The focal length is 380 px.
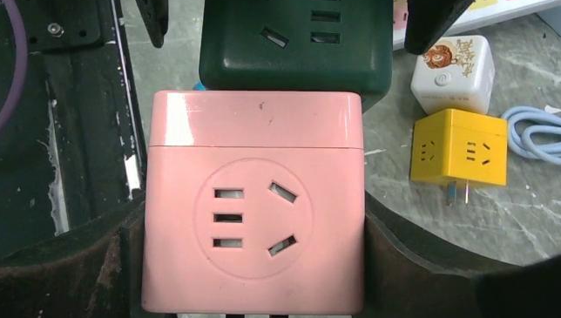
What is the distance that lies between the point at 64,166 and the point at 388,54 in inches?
11.65

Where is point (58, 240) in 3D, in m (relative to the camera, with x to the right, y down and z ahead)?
(-0.050, 0.018, 0.085)

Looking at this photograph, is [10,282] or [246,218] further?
[246,218]

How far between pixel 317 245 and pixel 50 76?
31.5 centimetres

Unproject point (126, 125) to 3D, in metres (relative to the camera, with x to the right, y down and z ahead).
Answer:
(-0.135, -0.030, 0.327)

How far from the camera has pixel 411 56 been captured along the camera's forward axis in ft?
1.264

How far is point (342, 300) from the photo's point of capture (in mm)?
98

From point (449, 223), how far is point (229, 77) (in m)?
0.332

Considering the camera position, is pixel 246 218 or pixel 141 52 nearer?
pixel 246 218

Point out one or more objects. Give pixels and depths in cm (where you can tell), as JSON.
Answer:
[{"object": "yellow cube adapter", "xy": [457, 147], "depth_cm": 31.6}, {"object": "pink cube-shaped plug adapter", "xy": [253, 185], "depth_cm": 10.0}, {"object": "coiled light-blue cable", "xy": [560, 135]}]

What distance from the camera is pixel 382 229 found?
9.3 cm

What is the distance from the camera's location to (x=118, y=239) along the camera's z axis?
8.8cm

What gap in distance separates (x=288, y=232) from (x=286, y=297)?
0.016 metres

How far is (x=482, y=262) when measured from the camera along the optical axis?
70 mm

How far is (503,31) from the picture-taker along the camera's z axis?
0.410 meters

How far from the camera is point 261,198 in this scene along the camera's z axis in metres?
0.099

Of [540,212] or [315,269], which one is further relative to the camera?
[540,212]

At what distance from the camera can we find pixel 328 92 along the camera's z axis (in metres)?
0.103
